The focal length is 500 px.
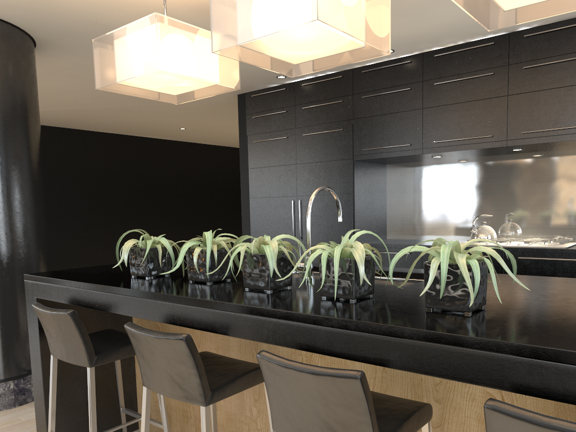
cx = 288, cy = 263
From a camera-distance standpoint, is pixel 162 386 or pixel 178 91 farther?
pixel 178 91

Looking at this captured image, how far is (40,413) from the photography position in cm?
276

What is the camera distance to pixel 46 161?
24.7 feet

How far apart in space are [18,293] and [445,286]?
3226 mm

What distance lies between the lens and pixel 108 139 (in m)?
8.31

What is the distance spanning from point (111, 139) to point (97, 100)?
2517mm

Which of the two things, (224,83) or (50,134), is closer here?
(224,83)

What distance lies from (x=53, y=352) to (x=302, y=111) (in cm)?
367

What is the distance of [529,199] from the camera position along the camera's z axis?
457 centimetres

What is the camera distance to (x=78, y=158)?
792 cm

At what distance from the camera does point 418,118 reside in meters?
4.44

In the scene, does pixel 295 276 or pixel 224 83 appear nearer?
pixel 224 83

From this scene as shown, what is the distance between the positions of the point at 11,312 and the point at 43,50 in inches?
85.6

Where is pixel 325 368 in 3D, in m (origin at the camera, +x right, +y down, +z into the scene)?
(0.10, 0.29, 1.35)

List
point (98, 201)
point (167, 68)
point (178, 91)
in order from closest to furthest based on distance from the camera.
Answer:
point (167, 68) → point (178, 91) → point (98, 201)

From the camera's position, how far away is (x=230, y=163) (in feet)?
34.6

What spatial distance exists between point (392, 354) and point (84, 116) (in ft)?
22.2

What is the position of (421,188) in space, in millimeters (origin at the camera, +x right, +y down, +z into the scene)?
(1396, -792, 5211)

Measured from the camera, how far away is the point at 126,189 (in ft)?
28.3

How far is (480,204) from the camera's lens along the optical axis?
191 inches

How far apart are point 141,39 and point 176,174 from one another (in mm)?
7266

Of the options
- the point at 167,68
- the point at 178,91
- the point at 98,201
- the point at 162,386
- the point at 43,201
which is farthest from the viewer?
the point at 98,201

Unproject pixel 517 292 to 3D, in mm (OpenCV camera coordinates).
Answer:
(825, 105, 1783)
